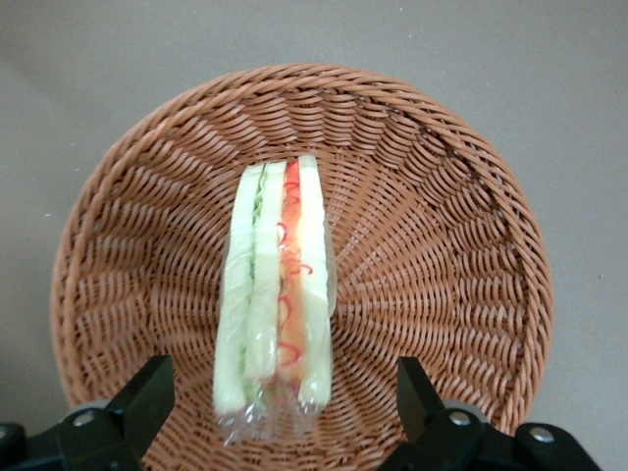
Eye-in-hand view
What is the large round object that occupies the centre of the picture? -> It is a brown woven wicker basket.
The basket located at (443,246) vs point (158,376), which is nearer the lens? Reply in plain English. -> The closer one is point (158,376).
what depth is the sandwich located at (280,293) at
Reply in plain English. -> I'd say 17.1 centimeters.
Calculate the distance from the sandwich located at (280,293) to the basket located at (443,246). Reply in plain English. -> It comes to 13.9 centimeters.
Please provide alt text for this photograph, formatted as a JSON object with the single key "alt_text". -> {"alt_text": "A wrapped sandwich lying in a round woven basket on a grey surface, with two black gripper fingers at the bottom edge."}
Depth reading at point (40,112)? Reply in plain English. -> 26.0 centimeters.
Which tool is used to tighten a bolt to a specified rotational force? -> A torque wrench
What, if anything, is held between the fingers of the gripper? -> The gripper is not holding anything, as its fingers are open and apart.
